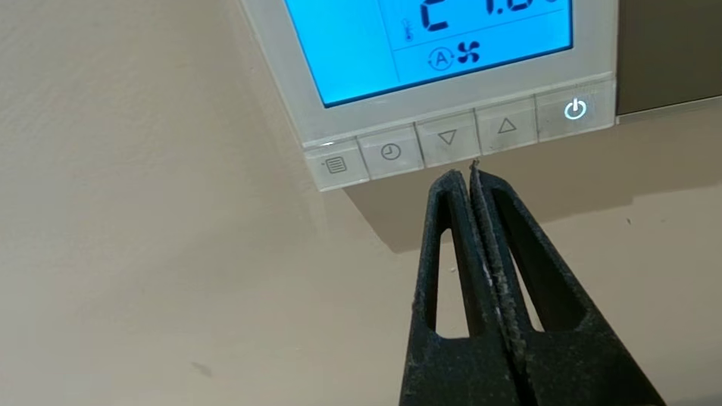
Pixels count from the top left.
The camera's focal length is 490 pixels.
1. Can you measure the buttons near (448, 138) to the lit power button near (576, 110) in cm? A rough figure will do.
~3 cm
2. Can you measure the spot at (262, 11) to the spot at (429, 162) in cm? A rough figure will do.
~6 cm
3. Can you measure the spot at (312, 338) to the spot at (357, 116) in cm? A rough figure will do.
~12 cm
4. Can you measure the spot at (297, 208) to the spot at (433, 55) in cm? A rough figure will do.
~7 cm
5. Which is closer to the camera if you compare the spot at (297, 208) and the lit power button near (576, 110)?
the lit power button near (576, 110)
6. So which is further, the spot at (101, 292) or the spot at (262, 11)?
the spot at (101, 292)
7. Distance from camera: which is greater, the spot at (433, 55) or the spot at (312, 338)?
the spot at (312, 338)
8. Guess how far the buttons near (448, 138) is from the lens. [cm] A rough figure will do.
~13 cm
